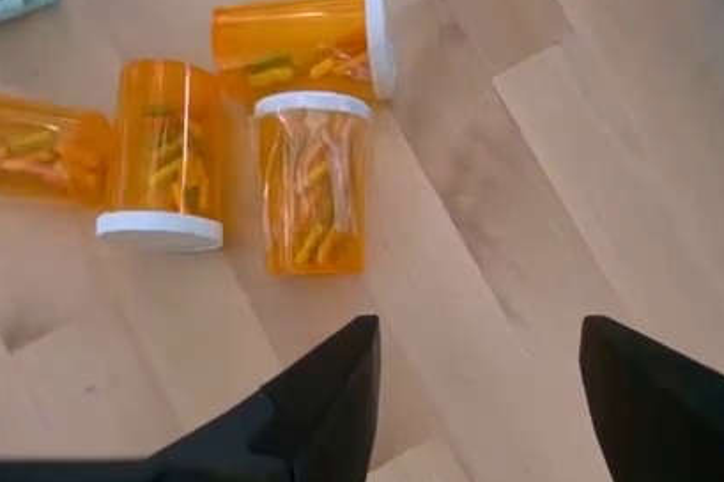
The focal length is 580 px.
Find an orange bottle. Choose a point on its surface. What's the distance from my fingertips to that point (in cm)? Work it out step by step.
Where the fingertips would meet: pixel (476, 352), depth ≈ 10.9 cm
Orange bottle: pixel (312, 123), depth ≈ 21.1 cm
Ahead = object depth − fingertip depth = 21.1 − 10.9 = 10.2 cm
Right of the fingertips ≈ -5.0 cm
Down from the fingertips ≈ -6.7 cm
Straight-line distance = √(ahead² + right² + down²) = √(10.2² + (-5.0)² + (-6.7)²) = 13.2 cm
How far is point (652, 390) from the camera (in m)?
0.078
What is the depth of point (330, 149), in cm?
21.3
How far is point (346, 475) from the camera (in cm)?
9.3
